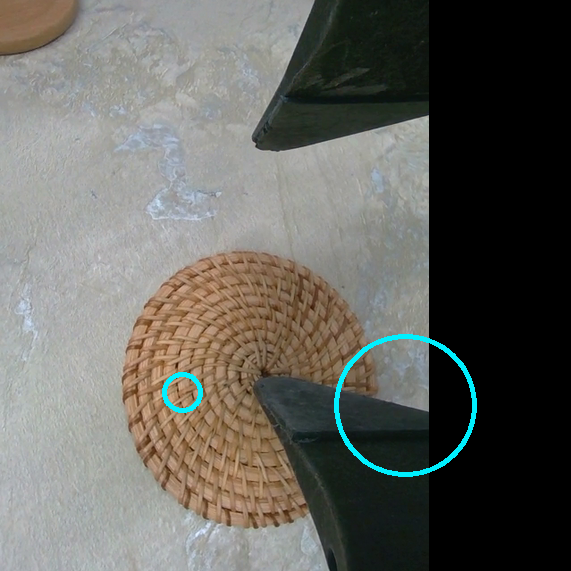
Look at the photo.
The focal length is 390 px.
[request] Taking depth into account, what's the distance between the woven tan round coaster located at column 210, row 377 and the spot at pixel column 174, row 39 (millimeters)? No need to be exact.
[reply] 190 millimetres or so.
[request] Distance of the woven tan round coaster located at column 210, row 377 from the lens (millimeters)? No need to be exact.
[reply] 155 millimetres, roughly.
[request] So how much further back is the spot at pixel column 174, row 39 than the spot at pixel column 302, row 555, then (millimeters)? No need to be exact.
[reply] 70 millimetres.
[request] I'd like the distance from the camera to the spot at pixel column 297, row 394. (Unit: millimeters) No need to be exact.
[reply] It's about 132 millimetres away.
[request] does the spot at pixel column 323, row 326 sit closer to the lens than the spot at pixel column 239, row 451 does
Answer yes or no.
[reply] no
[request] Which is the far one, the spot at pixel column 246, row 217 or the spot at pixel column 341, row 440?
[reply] Farther: the spot at pixel column 246, row 217
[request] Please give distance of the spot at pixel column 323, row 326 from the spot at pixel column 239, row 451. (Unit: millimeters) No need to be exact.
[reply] The distance is about 63 millimetres.
